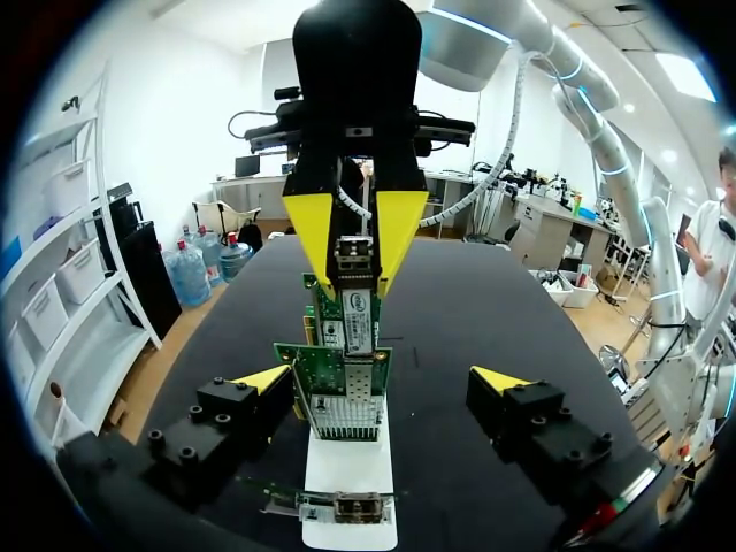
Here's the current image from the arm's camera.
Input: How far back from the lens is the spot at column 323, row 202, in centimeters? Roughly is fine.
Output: 12
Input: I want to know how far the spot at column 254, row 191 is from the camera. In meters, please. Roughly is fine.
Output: 2.77
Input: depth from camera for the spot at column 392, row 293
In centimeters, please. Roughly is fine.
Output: 43
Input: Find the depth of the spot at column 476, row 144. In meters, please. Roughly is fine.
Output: 2.42
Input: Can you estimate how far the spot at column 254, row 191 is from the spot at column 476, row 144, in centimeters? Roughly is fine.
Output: 290
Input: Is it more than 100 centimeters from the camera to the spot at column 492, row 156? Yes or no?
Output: Yes.
